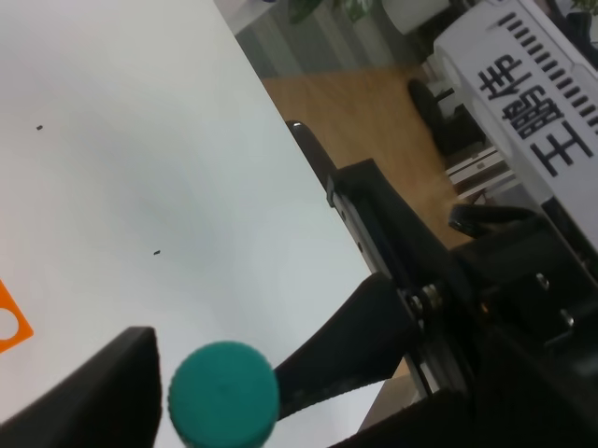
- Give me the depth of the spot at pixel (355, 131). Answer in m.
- The estimated depth of the spot at pixel (355, 131) from the camera is 2.496 m.
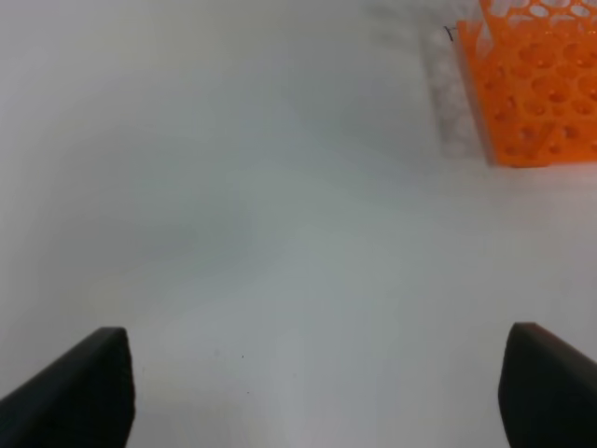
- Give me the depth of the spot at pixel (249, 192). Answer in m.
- The estimated depth of the spot at pixel (249, 192) from the camera is 0.419 m.
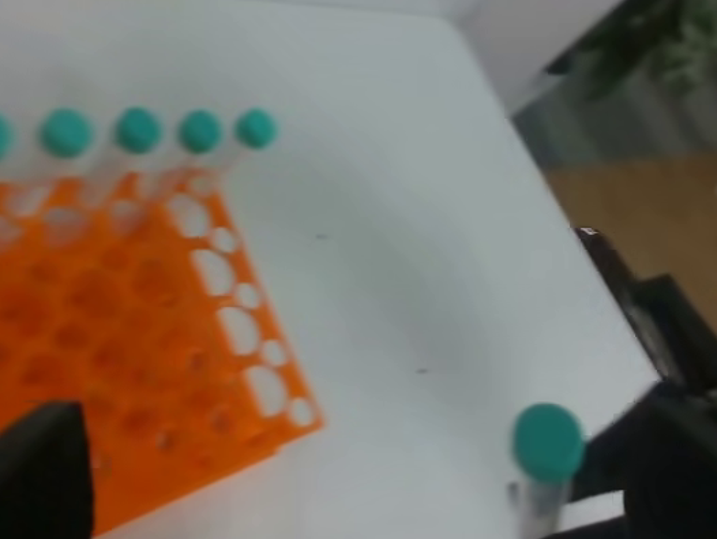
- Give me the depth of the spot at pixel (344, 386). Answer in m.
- The estimated depth of the spot at pixel (344, 386) from the camera is 0.469 m.
